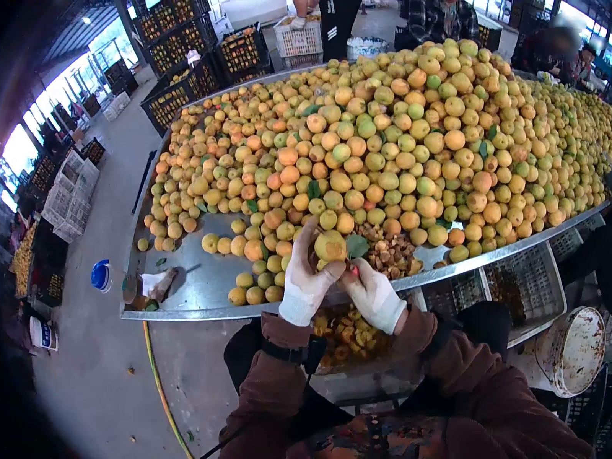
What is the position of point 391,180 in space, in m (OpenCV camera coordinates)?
(0.188, -0.109, 0.488)

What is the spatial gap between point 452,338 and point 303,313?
23.7 cm

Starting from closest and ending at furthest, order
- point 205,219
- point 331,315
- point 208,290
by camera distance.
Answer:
point 208,290
point 205,219
point 331,315

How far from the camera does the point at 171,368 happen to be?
2.886 ft

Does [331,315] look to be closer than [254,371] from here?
No

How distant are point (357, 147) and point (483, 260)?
0.395 m

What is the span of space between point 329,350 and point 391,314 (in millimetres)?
480

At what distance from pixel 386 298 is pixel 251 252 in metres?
0.335

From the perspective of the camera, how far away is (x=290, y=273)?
1.129 feet

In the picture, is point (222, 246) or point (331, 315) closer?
point (222, 246)

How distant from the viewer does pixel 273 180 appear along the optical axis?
1.941 ft

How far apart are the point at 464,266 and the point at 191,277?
69.1 centimetres

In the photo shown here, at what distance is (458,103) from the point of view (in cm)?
40.1

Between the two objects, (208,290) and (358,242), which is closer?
(358,242)

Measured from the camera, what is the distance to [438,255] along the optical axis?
484 millimetres

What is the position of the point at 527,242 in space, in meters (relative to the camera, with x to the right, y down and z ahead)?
(0.547, 0.039, 0.394)

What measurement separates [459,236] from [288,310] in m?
0.412

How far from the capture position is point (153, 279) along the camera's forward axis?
566 mm

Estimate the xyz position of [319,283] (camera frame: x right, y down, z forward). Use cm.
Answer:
(1.9, 7.7, 33.1)

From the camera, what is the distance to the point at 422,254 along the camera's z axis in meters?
0.498

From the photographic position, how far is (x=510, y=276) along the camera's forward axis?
2.424ft

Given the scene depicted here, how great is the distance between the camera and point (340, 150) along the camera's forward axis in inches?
20.37

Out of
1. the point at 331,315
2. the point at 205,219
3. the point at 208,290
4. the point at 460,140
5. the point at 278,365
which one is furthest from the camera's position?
the point at 331,315
